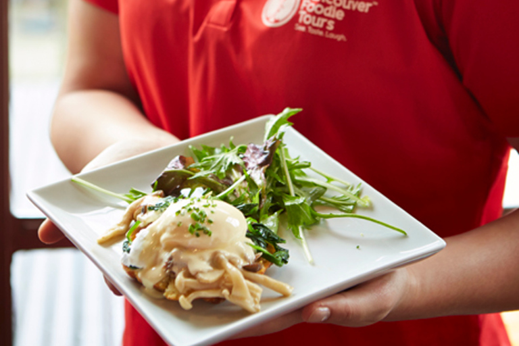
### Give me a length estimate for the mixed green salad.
Approximately 26.0 centimeters

